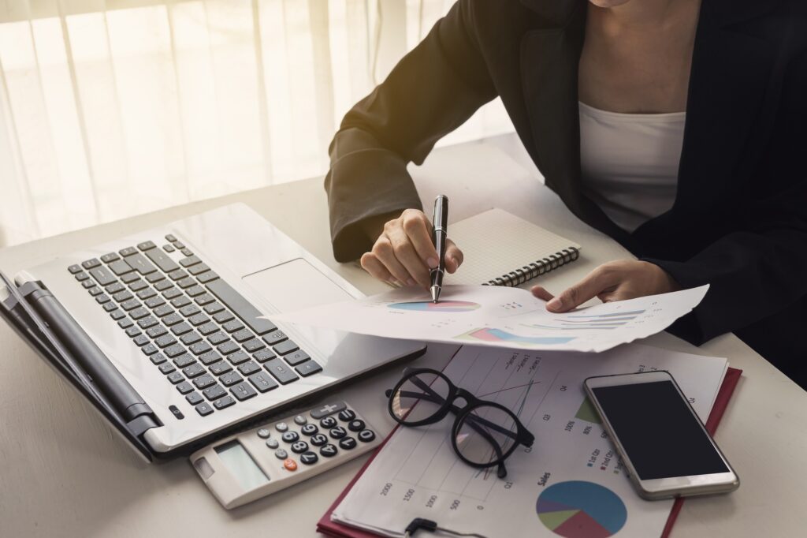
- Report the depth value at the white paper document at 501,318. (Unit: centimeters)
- 77.7 cm
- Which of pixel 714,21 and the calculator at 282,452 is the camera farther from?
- pixel 714,21
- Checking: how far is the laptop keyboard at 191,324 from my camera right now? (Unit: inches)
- 32.6 in
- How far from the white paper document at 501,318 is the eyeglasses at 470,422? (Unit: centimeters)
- 7.5 cm
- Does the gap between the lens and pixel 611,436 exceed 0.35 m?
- yes
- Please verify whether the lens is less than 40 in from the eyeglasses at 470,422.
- yes
